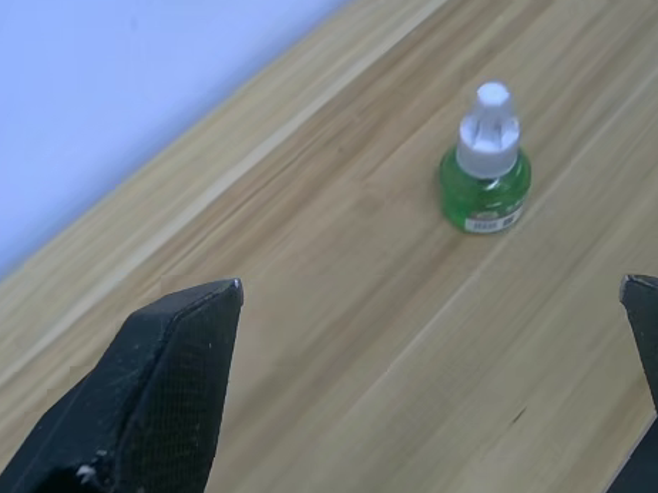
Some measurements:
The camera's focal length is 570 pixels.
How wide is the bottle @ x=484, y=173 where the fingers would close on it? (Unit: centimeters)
Approximately 3.8 cm.

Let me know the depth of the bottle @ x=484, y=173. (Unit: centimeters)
Approximately 24.5 cm.

